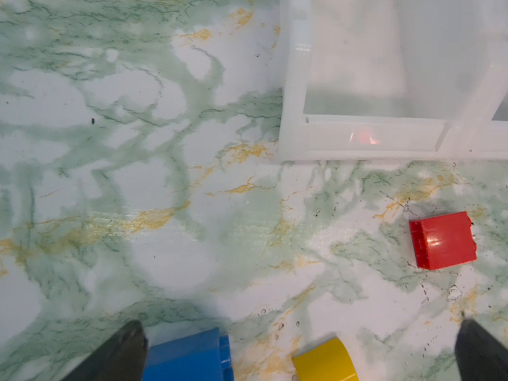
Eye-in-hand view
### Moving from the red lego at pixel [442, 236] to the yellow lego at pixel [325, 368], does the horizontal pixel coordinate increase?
no

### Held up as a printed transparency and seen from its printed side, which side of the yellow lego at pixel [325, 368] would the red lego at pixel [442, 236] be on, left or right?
right

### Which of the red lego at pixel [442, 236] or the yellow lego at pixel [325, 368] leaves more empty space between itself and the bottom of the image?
the red lego

